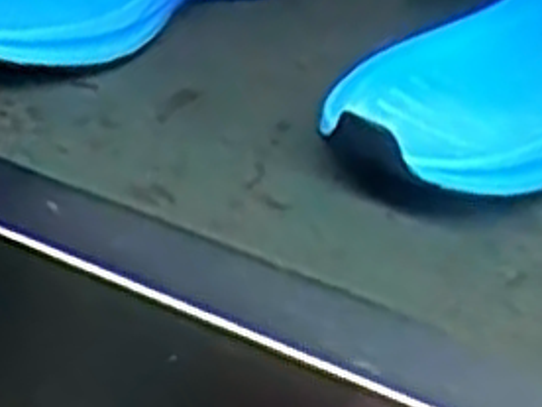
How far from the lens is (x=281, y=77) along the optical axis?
57.3 cm

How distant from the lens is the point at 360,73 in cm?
53.6

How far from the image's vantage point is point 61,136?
1.698ft

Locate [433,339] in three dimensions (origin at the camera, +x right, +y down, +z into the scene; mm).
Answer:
(54, 45, 422)

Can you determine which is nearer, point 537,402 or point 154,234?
point 537,402

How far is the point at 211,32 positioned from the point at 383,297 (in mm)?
210

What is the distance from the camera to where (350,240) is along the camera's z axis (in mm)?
471

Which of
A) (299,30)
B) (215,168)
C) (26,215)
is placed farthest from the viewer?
(299,30)

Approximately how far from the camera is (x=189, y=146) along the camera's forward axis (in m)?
0.52

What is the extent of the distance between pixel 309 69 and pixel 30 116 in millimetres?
136

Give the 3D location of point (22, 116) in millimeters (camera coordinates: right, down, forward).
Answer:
(-105, -37, 524)

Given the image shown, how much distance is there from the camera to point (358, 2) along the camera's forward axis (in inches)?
26.93

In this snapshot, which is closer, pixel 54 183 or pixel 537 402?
pixel 537 402

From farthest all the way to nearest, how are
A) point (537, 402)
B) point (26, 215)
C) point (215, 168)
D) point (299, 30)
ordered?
point (299, 30) → point (215, 168) → point (26, 215) → point (537, 402)

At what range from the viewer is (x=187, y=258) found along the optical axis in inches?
17.51

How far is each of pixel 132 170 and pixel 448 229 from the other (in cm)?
12.7

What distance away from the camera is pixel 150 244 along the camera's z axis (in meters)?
0.45

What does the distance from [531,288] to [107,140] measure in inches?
7.14

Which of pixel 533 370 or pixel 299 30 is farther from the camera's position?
pixel 299 30

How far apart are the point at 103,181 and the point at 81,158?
0.074 ft

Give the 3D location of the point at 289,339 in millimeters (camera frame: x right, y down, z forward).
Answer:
(6, 44, 407)

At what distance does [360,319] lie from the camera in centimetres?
42.4

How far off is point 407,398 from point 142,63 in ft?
0.79
